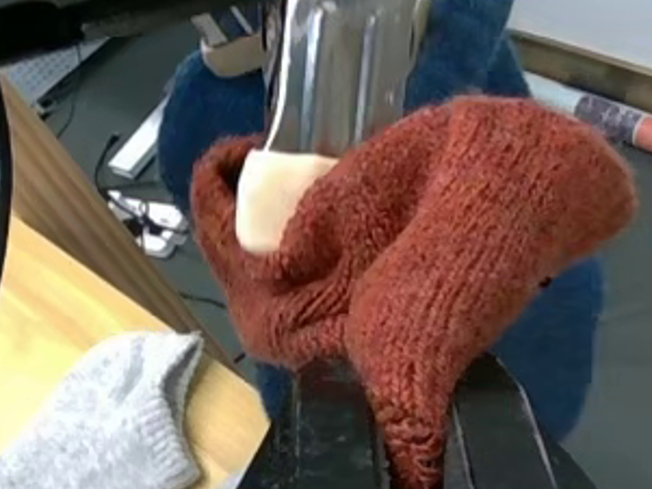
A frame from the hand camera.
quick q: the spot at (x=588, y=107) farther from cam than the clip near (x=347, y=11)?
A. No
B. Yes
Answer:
B.
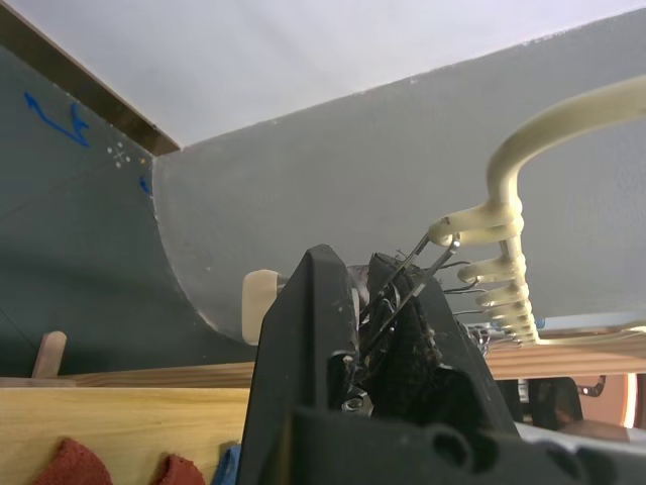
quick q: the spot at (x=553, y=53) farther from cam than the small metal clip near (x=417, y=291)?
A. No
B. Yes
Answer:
B.
